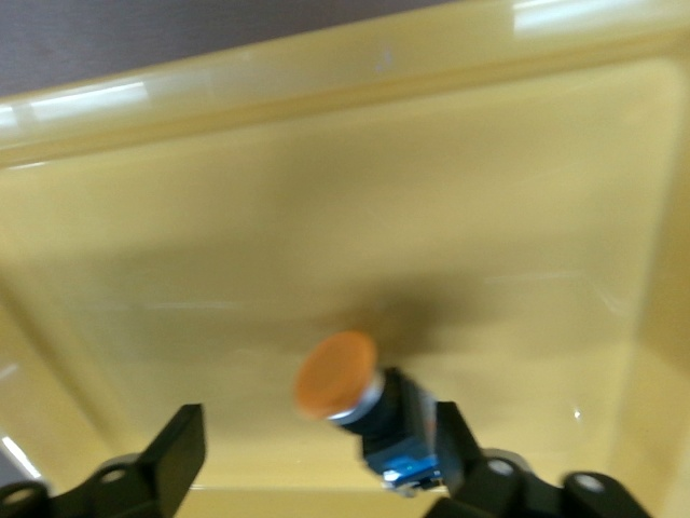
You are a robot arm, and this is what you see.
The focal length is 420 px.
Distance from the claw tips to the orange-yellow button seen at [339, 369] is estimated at 1.8 centimetres.
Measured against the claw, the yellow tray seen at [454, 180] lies right.
